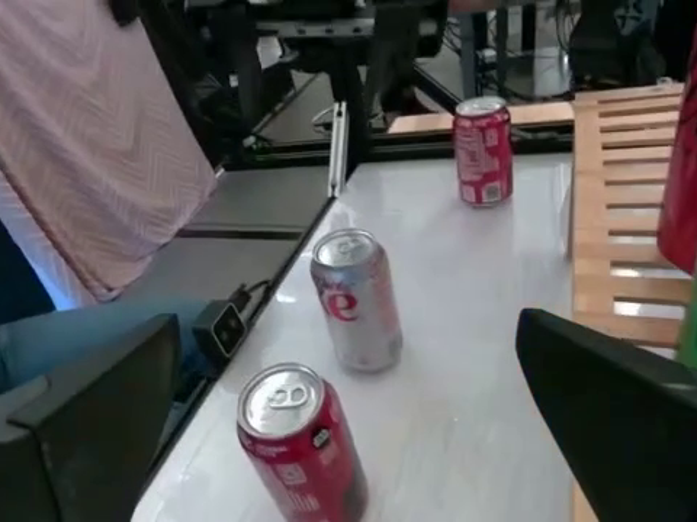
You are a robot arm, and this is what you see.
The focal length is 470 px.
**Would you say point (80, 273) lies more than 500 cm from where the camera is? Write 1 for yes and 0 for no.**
0

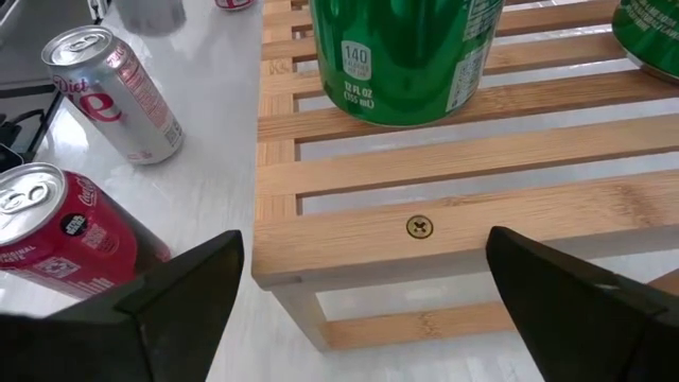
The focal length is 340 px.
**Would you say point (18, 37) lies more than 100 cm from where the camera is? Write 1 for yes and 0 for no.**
0

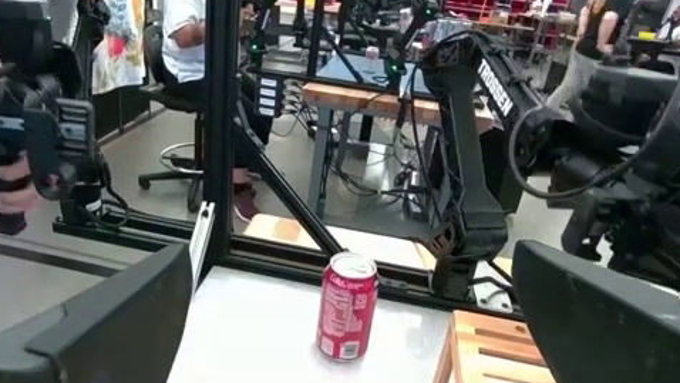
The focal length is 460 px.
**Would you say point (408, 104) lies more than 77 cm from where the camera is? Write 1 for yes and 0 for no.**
1

